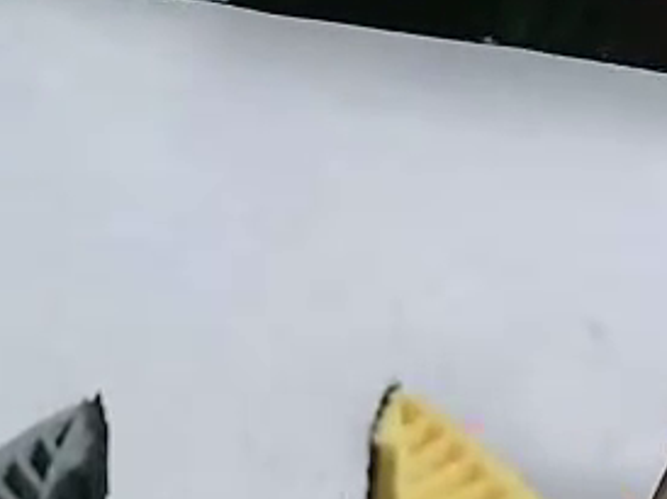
Prompt: From this vantage point, how far off is the spot at pixel (227, 232)?
Response: Approx. 34.6 cm

Prompt: Tell me the distance between the camera and the spot at pixel (144, 176).
Response: Approx. 36.3 cm

Prompt: Which is the more faraway one, the spot at pixel (40, 320) or the spot at pixel (575, 203)?
Response: The spot at pixel (575, 203)

